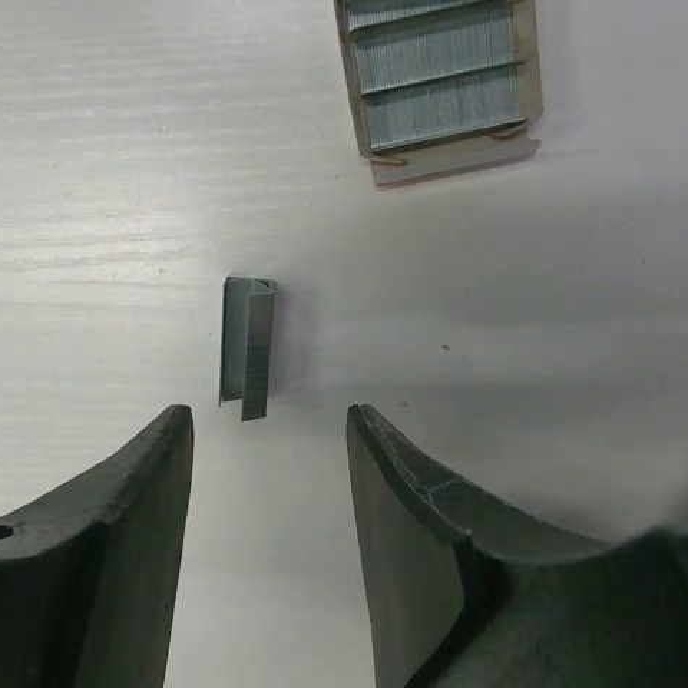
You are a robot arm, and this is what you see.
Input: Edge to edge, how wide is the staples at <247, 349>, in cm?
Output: Close to 1.3 cm.
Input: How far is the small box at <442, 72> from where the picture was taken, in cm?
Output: It's roughly 14.1 cm from the lens.
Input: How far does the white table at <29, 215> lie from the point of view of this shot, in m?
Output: Its depth is about 0.165 m.
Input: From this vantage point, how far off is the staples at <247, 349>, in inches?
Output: I'd estimate 6.6 in.
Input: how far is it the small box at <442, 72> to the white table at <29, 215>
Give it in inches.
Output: Somewhere around 4.3 in.
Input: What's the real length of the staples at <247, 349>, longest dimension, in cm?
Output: 3.6 cm end to end.
